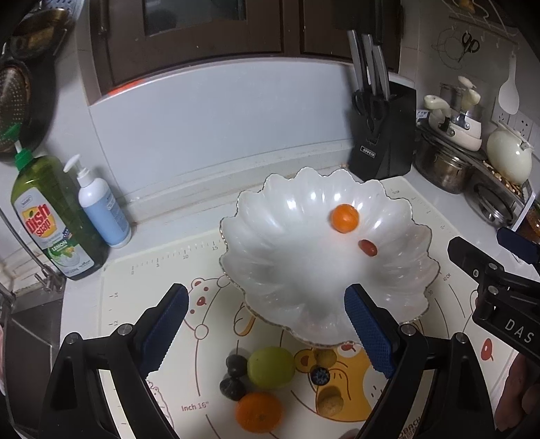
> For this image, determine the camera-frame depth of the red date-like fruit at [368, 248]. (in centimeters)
about 29.2 cm
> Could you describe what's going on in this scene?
A two-fingered black gripper is held over a kitchen counter where a pale mat with a cartoon pattern is spread out. Several round fruit-like items lie on the mat, and a big white dish with a wavy rim holds a couple more. Soap bottles, knives and cookware sit around the edges, and another black gripper shows at the right.
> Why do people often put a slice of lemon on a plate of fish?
Its sour juice brightens the flavor and helps cut the fishy taste.
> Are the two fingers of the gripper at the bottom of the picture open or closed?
Open
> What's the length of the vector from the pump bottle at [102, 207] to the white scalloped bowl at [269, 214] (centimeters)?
about 27.4 cm
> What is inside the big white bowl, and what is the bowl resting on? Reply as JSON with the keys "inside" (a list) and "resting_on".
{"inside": ["round orange fruit", "small reddish-brown oval item"], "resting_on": "pale mat with a cartoon pattern"}
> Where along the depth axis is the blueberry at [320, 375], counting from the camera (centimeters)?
about 17.5 cm
